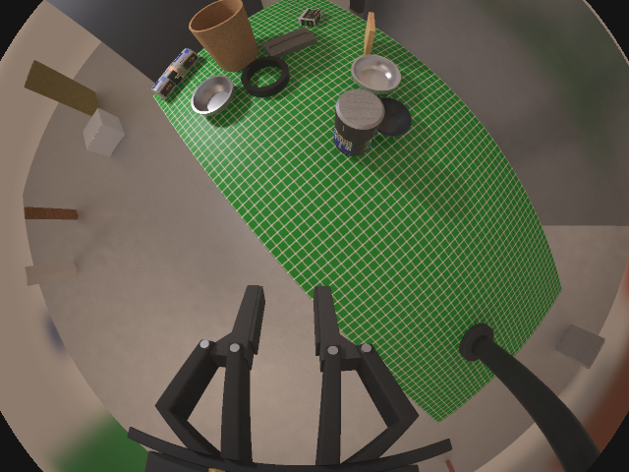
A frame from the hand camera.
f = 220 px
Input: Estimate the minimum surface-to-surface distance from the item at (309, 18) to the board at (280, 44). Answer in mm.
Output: 22 mm
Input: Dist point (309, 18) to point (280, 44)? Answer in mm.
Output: 108 mm
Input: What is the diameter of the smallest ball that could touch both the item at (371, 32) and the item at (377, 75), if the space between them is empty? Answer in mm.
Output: 18 mm
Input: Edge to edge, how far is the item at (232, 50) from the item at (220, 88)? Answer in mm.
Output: 36 mm
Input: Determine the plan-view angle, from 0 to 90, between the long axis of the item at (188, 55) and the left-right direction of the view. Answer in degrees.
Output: 55°
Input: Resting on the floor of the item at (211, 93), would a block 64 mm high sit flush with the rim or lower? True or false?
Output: false
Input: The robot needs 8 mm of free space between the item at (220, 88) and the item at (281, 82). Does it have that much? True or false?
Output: true
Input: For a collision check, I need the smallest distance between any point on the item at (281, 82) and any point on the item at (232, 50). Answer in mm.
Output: 20 mm
